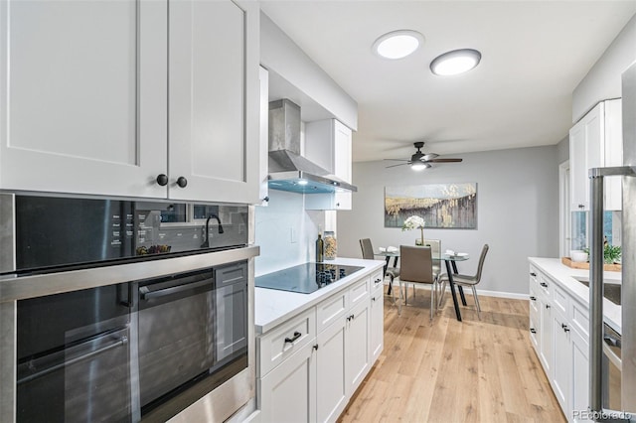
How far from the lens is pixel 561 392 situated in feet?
6.89

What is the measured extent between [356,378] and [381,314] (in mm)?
724

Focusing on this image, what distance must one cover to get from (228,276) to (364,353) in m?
1.78

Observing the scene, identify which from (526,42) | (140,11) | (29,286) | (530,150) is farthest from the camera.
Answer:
(530,150)

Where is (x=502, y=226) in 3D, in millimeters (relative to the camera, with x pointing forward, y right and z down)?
(5113, 3077, 257)

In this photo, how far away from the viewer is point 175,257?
85 cm

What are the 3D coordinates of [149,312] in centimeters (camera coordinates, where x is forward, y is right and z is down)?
(80, -44, 26)

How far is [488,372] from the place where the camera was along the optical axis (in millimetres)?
2697

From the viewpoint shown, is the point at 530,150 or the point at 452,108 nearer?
the point at 452,108

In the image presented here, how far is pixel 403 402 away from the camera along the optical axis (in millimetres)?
2270

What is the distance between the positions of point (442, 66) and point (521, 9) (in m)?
0.57

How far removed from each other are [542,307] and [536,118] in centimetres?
214

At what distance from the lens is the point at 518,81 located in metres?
2.52

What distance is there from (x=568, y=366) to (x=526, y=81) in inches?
84.1

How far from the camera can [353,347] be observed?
220 cm

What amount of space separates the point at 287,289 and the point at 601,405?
4.44 ft

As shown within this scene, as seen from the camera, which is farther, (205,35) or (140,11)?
(205,35)

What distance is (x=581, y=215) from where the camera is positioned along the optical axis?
3877 millimetres

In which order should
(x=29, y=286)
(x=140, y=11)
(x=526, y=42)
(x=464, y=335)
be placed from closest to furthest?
1. (x=29, y=286)
2. (x=140, y=11)
3. (x=526, y=42)
4. (x=464, y=335)

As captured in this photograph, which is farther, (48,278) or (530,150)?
(530,150)

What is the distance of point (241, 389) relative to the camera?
3.59 ft

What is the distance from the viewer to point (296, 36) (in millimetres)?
1898

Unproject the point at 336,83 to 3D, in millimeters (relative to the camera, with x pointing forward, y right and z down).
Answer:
(2561, 154, -1067)
